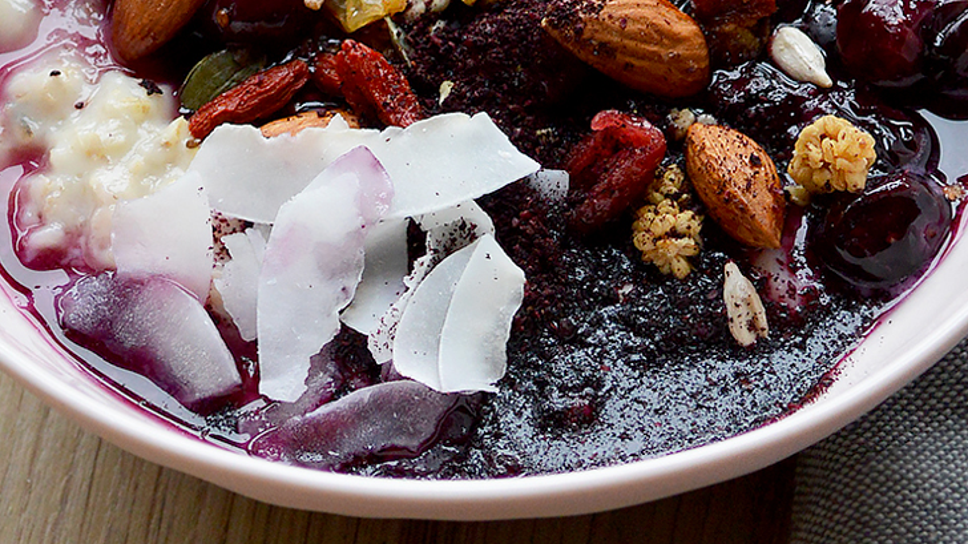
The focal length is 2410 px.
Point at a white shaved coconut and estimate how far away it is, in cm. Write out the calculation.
Position in the image: (315, 266)
Edge pixels: (263, 395), (362, 148)
Apparent span = √((362 − 263)² + (395 − 148)²) = 266 px
Actual span ≈ 3.0 cm
Distance from the camera = focal length × actual span / apparent span = 2410 × 3.0 / 266 = 27.2 cm
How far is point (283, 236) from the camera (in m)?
0.27
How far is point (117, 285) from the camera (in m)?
0.28
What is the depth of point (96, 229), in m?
0.28
